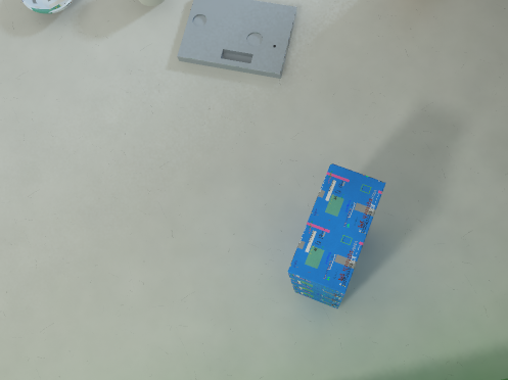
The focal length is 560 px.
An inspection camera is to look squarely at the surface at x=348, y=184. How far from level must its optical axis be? about 90 deg
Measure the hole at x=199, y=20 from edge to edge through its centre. about 19 millimeters
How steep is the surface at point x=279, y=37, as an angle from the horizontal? about 0 deg
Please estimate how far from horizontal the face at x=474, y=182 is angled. about 0 deg
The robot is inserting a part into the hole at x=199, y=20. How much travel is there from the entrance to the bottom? about 4 millimeters
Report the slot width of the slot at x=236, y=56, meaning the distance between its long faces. about 14 millimeters
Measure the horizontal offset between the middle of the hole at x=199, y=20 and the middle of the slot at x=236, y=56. about 76 millimeters
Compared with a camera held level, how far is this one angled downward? about 72 deg
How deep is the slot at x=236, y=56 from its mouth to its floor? about 9 millimeters
